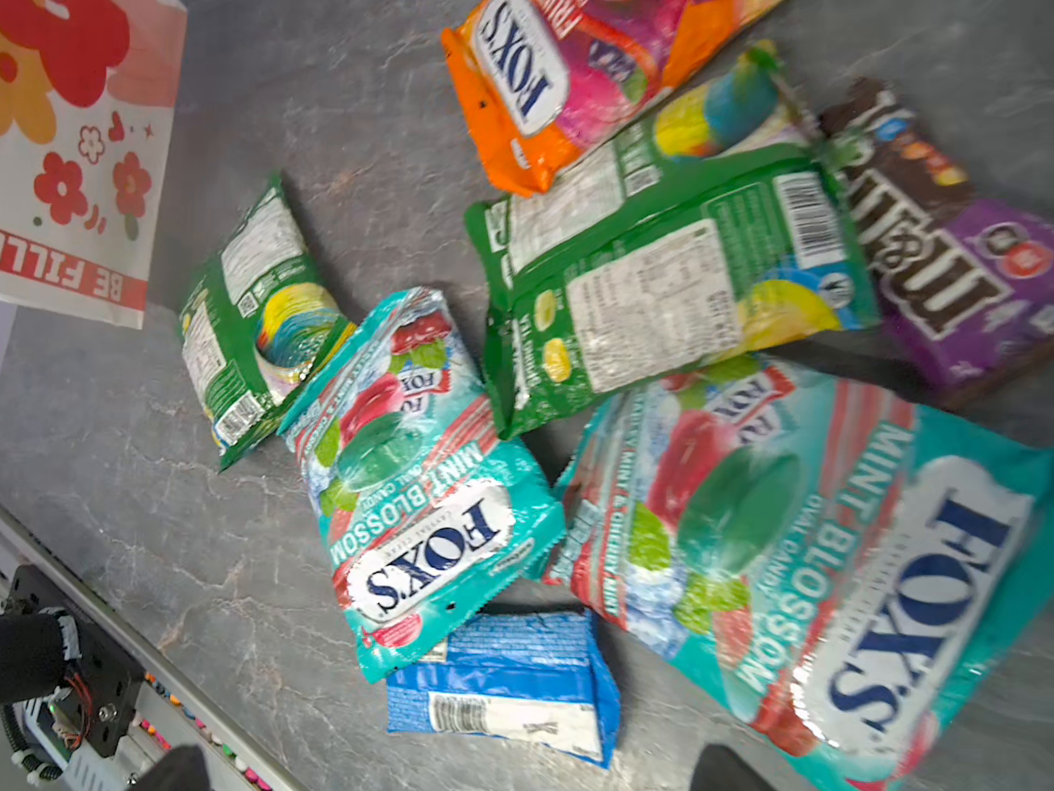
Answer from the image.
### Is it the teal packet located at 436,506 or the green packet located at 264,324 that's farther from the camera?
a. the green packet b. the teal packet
a.

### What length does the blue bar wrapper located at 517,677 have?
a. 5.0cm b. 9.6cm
b.

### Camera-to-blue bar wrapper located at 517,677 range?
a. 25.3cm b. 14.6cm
a.

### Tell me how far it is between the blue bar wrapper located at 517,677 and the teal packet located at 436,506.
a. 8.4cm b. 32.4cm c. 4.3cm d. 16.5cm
a.

